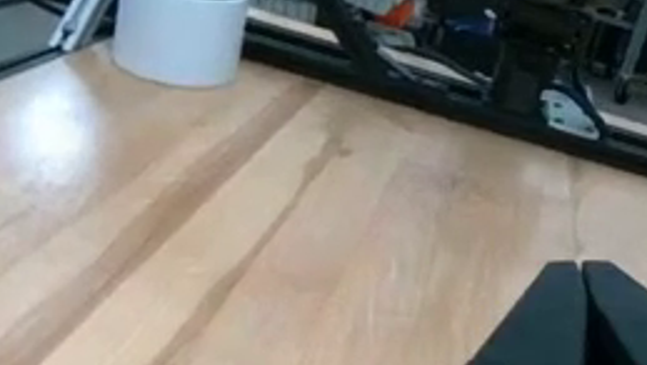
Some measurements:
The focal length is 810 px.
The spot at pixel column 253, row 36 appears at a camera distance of 78 cm.
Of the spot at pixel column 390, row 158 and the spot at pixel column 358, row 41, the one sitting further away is the spot at pixel column 358, row 41.
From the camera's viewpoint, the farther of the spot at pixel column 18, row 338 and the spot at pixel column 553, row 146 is the spot at pixel column 553, row 146.
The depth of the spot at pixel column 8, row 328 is 37 cm.
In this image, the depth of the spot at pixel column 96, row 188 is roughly 49 cm.
